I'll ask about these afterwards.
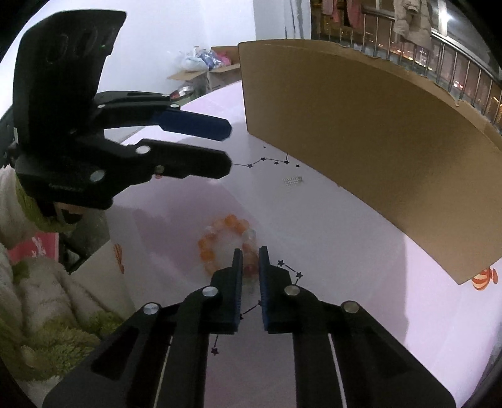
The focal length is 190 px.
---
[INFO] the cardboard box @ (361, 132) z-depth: 4.5 inches
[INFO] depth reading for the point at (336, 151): 5.7 inches
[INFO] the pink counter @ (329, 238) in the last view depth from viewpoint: 5.4 inches
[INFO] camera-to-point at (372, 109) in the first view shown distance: 3.7 inches
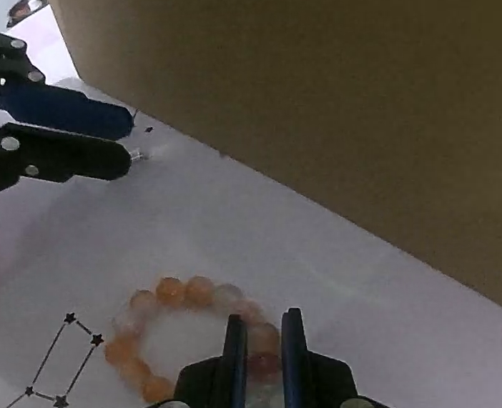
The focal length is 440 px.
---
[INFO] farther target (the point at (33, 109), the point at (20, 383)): The point at (33, 109)
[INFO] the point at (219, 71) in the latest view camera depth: 6.4 inches
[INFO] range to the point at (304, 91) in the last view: 5.5 inches
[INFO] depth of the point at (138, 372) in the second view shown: 5.1 inches
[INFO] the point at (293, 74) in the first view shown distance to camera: 4.8 inches
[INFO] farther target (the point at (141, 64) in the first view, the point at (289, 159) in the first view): The point at (141, 64) in the first view
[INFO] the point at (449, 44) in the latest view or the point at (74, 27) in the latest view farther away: The point at (74, 27) in the latest view
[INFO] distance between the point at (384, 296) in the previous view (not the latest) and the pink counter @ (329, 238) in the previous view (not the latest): 2.5 inches
